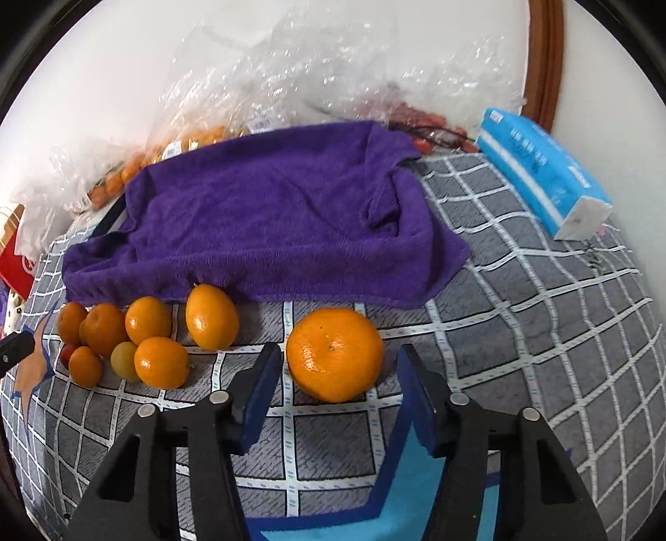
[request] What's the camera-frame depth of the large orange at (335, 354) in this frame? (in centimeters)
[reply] It's roughly 9.8 centimeters from the lens.
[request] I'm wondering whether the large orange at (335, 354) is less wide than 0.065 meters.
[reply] Yes
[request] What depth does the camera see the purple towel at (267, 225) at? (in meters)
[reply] The depth is 0.193 meters.
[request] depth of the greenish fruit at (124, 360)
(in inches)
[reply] I'd say 4.5 inches.
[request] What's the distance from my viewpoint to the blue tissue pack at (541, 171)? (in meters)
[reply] Maybe 0.154 meters.
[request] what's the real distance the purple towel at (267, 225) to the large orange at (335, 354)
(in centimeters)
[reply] ~13.1 centimeters
